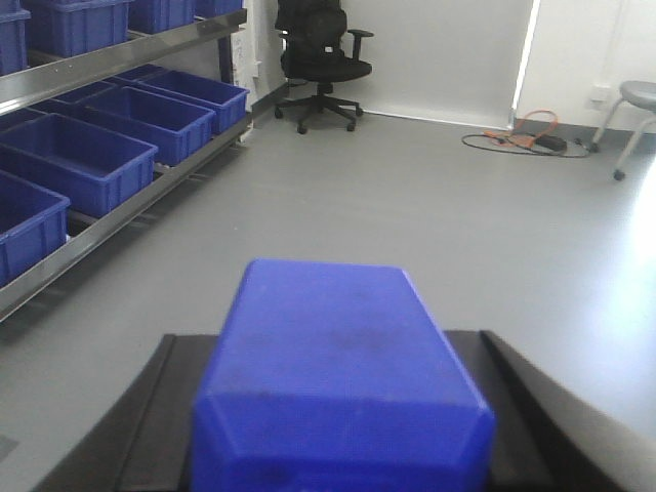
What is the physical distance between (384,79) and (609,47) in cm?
138.3

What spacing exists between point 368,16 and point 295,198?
1.67m

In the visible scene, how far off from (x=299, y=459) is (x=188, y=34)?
2.29 meters

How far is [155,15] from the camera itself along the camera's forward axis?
6.090 ft

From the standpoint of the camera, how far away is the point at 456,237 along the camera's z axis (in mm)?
2167

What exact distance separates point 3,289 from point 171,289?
1.703ft

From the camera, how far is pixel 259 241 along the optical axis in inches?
81.63

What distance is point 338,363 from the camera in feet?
0.26

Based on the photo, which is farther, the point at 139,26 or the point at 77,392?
the point at 139,26

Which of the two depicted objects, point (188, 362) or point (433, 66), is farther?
point (433, 66)

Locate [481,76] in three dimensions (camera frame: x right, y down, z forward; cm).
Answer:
(102.9, -100.6, 335.5)

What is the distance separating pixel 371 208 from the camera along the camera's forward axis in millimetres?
2372

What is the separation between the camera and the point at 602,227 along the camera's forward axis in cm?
229.0

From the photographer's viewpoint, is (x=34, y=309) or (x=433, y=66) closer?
(x=34, y=309)

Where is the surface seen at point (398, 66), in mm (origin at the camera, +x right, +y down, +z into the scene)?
(496, -1118, 3487)

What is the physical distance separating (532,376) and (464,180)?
2.70m

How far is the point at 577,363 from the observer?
1.53 metres

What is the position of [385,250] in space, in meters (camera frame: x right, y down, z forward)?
(0.243, 0.095, 2.049)

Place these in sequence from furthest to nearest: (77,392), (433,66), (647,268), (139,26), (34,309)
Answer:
1. (433,66)
2. (647,268)
3. (139,26)
4. (34,309)
5. (77,392)

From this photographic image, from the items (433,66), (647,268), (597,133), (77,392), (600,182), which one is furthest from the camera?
(433,66)

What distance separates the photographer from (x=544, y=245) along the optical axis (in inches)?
84.00

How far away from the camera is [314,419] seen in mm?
70

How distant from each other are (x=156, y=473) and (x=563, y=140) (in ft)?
11.28
